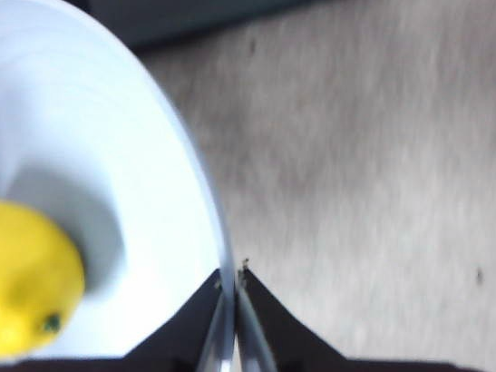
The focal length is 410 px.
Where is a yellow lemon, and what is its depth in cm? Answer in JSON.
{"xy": [9, 278], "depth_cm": 16.1}
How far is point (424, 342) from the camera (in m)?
0.21
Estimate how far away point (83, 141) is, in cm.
16.8
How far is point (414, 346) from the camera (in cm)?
21.4
